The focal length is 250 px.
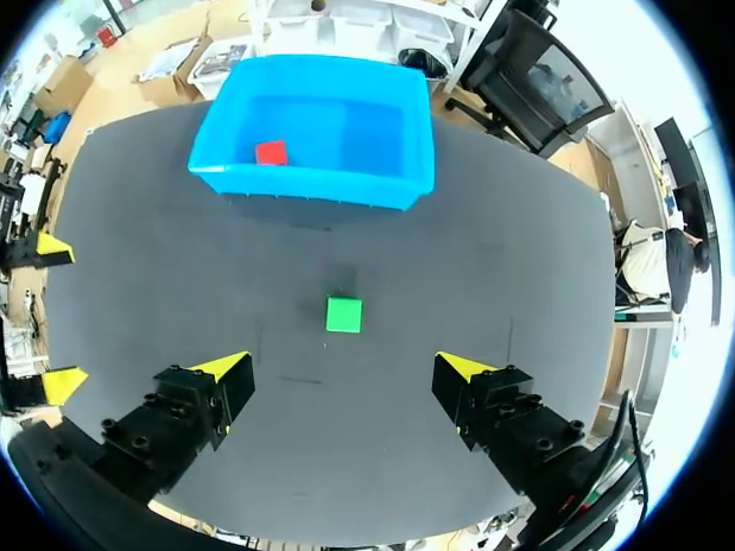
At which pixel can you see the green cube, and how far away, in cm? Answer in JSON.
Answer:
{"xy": [343, 314], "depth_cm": 21.8}

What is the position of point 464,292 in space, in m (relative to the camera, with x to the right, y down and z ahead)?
(0.110, 0.020, 0.268)

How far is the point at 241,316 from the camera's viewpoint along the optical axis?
0.749 ft

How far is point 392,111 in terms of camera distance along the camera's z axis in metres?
0.27

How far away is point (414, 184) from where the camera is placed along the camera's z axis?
0.20 metres

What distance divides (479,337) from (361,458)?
0.642 ft

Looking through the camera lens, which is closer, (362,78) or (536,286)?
(362,78)

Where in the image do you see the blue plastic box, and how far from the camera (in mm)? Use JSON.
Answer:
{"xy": [308, 188], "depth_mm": 221}

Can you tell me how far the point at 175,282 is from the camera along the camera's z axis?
218mm

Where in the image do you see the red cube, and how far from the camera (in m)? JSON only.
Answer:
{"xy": [270, 152], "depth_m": 0.218}

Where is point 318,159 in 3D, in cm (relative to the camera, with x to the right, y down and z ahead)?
(-5.3, -12.9, 25.5)

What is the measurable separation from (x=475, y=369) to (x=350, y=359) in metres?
0.17

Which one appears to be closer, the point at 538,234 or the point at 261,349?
the point at 261,349

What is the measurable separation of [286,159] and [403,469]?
0.38 meters

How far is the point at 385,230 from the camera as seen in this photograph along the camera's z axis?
0.852ft

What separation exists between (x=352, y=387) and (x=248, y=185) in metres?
0.23

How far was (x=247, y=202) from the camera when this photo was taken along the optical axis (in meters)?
0.24

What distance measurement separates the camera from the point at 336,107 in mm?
263

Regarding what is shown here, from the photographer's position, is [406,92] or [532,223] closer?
[406,92]

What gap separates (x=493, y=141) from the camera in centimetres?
30.1
